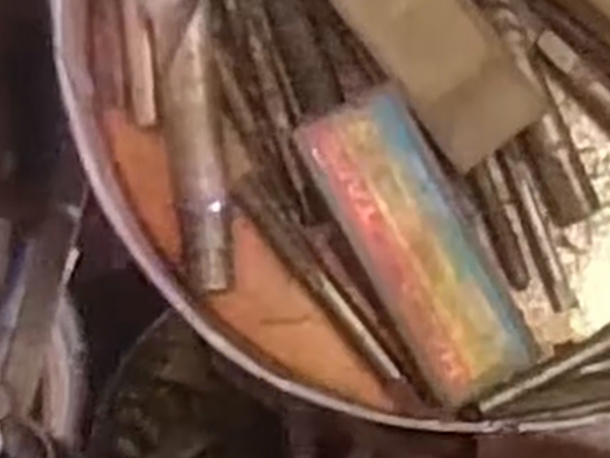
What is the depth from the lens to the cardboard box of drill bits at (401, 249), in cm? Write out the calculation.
Edges: (342, 105), (492, 391)
True span parallel to the image plane ≈ 7.6 cm
Span in the image = √((492 − 342)² + (391 − 105)²) = 323 px
Focal length ≈ 1220 px
Distance from the camera = focal length × true span ÷ span in the image = 1220 × 7.6 ÷ 323 = 28.7 cm
